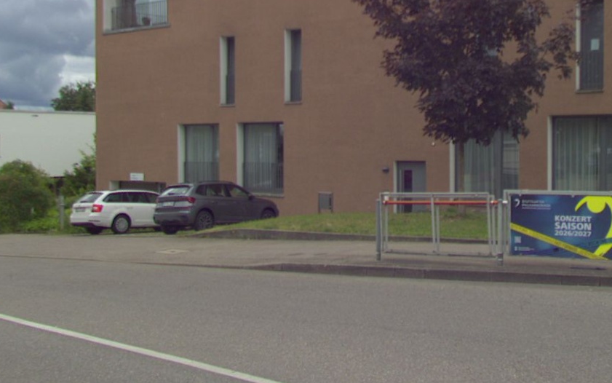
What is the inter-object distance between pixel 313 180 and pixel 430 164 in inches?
180

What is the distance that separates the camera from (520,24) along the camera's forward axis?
53.0 feet

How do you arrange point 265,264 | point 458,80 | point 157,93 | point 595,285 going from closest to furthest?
point 595,285, point 265,264, point 458,80, point 157,93

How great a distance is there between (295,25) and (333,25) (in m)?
1.65

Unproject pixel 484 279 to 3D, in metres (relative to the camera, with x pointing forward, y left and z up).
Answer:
(10.19, -2.52, -1.22)

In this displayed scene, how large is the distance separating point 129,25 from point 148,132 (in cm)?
519

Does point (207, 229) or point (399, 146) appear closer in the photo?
point (207, 229)

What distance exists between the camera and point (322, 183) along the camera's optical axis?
25.2 meters

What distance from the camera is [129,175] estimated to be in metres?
30.9

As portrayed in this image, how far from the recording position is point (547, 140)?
2046 centimetres

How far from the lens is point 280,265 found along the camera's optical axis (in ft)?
41.2

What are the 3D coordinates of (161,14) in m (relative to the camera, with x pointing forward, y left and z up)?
(29.94, 5.90, 7.07)

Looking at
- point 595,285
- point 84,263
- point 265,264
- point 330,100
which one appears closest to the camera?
point 595,285

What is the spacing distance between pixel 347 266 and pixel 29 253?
466 inches

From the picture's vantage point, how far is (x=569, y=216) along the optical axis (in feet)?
33.1

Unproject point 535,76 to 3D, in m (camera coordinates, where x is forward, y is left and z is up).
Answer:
(15.49, -5.00, 2.43)

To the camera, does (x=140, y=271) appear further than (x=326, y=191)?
No

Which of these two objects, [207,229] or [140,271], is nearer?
[140,271]

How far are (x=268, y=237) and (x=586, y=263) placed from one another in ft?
27.8

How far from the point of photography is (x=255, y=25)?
26.6 metres

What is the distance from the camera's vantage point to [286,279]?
11.5 meters

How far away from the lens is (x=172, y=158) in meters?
29.5

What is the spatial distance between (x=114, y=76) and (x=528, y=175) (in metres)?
18.4
